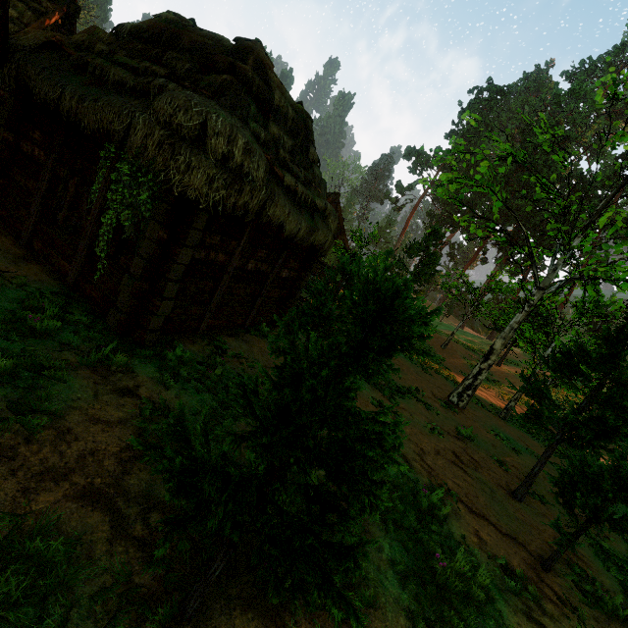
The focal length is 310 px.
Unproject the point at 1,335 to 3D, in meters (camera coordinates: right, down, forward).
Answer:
(-4.54, 0.31, 4.56)

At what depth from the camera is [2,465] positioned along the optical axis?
321 cm

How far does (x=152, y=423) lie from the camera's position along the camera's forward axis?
469cm

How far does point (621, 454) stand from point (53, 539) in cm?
931

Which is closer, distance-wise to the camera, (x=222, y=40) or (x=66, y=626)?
(x=66, y=626)

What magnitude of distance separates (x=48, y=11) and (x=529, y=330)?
27707 millimetres

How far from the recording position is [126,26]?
7285 mm

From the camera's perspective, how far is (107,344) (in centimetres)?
587

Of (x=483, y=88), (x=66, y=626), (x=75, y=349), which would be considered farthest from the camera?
(x=483, y=88)

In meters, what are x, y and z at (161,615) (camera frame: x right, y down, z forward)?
(-1.36, 2.69, 2.80)

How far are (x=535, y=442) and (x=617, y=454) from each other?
31.8 feet

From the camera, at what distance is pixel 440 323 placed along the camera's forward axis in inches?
1740

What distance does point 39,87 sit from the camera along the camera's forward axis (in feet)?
19.8

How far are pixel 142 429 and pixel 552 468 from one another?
45.9 feet

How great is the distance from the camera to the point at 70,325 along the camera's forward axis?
571cm

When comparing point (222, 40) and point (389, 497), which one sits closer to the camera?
point (389, 497)

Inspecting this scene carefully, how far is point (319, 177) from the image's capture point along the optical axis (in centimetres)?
978

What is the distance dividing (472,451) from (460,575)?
6626mm

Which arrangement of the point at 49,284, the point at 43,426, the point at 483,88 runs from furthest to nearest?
the point at 483,88 > the point at 49,284 > the point at 43,426

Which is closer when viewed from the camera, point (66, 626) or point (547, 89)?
point (66, 626)

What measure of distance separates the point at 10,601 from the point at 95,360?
3.39m

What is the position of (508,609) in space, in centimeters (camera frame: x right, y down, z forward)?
(311, 472, 501)

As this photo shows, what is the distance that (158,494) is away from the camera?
3787mm
